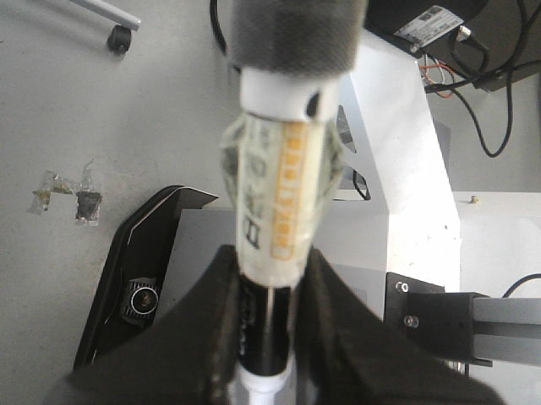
Tell me the distance from the viewpoint to the spot at (396, 250). Give it in centimetres. Round it. 48 centimeters
Guess how far the spot at (57, 151) is from the lens. Give it in centimetres. Round it. 95 centimeters
Depth of the spot at (30, 35) from the viewer? Give it in centimetres. Round it. 96 centimeters
How far away does the spot at (228, 85) sit from the point where this was shot? Give it in centimetres. Round it. 124 centimeters
i need the depth for the spot at (269, 16)
Give it in centimetres. Round it. 7 centimeters
In this picture, how far from the camera is the spot at (311, 260)? Give it in centimetres. Round it. 11 centimeters
Could you estimate how far the spot at (269, 208) is from the camera? Give it in centimetres. Round it. 9 centimeters
